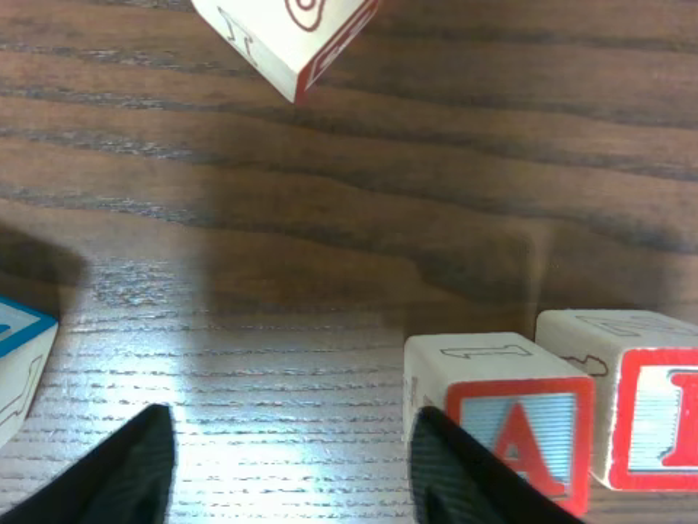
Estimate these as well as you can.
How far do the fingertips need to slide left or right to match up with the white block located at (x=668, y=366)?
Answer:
Around 73 millimetres to the right.
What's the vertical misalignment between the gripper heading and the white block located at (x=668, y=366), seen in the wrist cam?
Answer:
15 millimetres up in the tool frame.
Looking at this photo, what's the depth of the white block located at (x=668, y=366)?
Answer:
It's roughly 89 millimetres from the lens.
